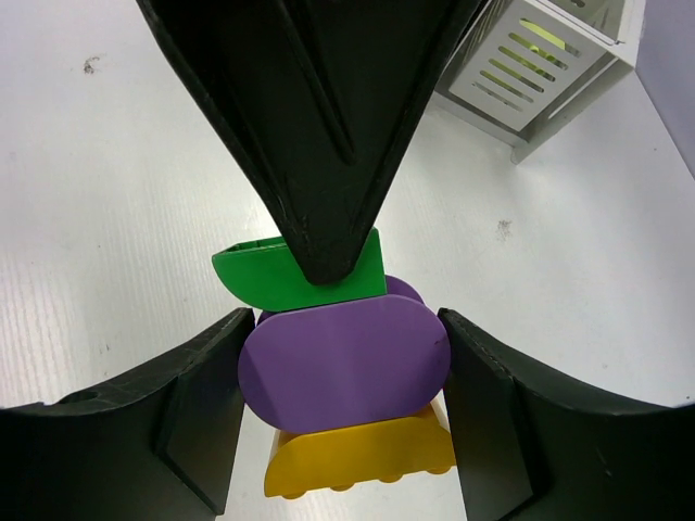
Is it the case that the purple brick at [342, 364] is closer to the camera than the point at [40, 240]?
yes
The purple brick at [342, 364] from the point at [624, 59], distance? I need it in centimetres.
29 centimetres
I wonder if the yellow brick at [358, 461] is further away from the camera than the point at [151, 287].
no
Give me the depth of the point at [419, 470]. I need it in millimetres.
133 millimetres
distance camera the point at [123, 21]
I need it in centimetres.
34 centimetres
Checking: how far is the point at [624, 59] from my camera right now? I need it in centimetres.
28 centimetres
